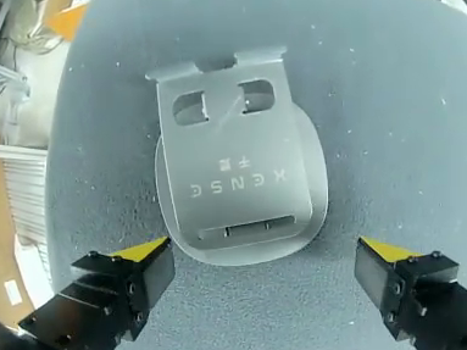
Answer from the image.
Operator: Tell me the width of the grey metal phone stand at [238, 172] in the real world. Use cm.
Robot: 8.7 centimeters
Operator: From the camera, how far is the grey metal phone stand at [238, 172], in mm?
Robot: 107 millimeters
